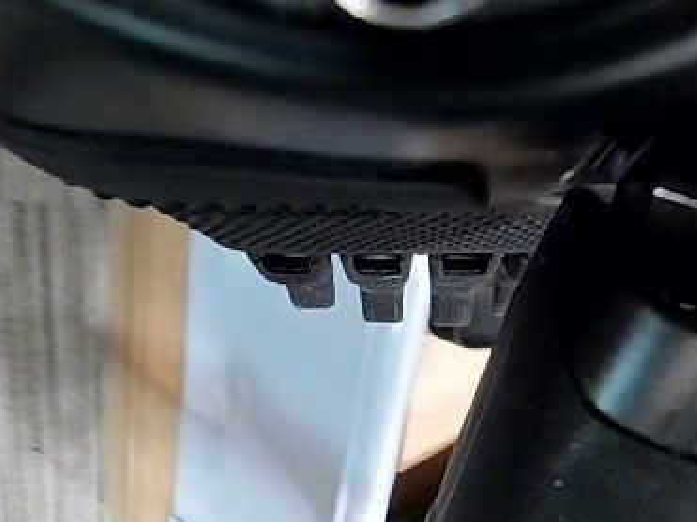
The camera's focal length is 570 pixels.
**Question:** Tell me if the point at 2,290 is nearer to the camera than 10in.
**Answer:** No.

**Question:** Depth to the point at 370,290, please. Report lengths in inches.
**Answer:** 5.9in.

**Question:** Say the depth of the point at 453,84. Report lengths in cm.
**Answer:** 5.0cm.

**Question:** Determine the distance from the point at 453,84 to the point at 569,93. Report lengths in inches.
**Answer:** 0.4in.

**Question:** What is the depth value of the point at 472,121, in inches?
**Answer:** 2.0in.

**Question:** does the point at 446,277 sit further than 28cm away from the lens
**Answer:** No.

